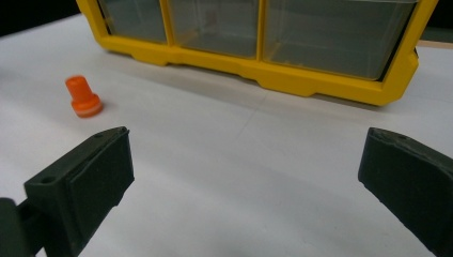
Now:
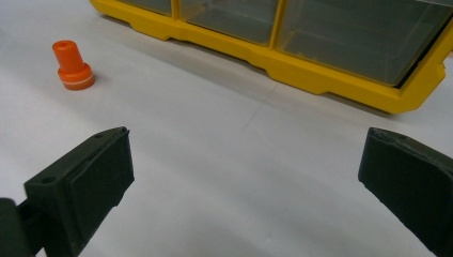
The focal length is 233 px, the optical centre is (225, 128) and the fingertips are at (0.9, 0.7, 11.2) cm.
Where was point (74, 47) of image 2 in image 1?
[84, 81]
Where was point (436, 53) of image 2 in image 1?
[404, 44]
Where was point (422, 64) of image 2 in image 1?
[395, 56]
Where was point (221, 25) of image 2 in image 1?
[212, 45]
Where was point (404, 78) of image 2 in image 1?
[384, 71]
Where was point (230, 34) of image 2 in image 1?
[220, 53]
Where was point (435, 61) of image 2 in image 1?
[406, 52]
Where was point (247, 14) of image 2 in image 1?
[236, 33]
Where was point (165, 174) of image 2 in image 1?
[167, 182]
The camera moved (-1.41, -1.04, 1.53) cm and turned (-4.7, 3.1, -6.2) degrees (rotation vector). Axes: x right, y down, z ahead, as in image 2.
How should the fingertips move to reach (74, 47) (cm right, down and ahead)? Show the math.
Match in image 1: (84, 81)
Lens distortion: small
With the camera's turn undone = (84, 81) rotated by (4.7, -3.1, 6.2) degrees = (70, 42)
Disparity in y = 42 − 47 = -5 px, too small to triangulate
Estimated depth ≈ 19.1 cm
Right of the camera ≈ -12.6 cm
Down from the camera ≈ -6.7 cm
From the fingertips = (right, down, depth) − fingertips = (-12.6, -6.7, 19.1) − (0.9, 0.7, 11.2) = (-13.5, -7.4, 7.9) cm
If I closed now, would that point be between the fingertips? no
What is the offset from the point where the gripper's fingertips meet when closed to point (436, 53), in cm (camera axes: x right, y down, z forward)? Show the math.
Match in image 1: (404, 44)
Lens distortion: small
With the camera's turn undone = (404, 44) rotated by (4.7, -3.1, 6.2) degrees = (398, 45)
Disparity in x = 398 − 436 = -38 px
Pixels from centre = 398 − 225 = 173 px
Depth = (focal length × move right − pixels from centre × move ahead) / disparity = (233 × (-1.41) − 173 × 1.53) / (-38) = (-328.53 − 264.69) / (-38) = -593.22 / (-38) = 15.6 cm
Right of the camera = (x − centre x) × depth / focal length = (436 − 225) × 15.6 / 233 = 14.1 cm
Down from the camera = (y − centre y) × depth / focal length = (53 − 128) × 15.6 / 233 = -5.0 cm
From the fingertips = (right, down, depth) − fingertips = (14.1, -5.0, 15.6) − (0.9, 0.7, 11.2) = (13.2, -5.7, 4.4) cm
If I closed now, would that point be between the fingertips? no
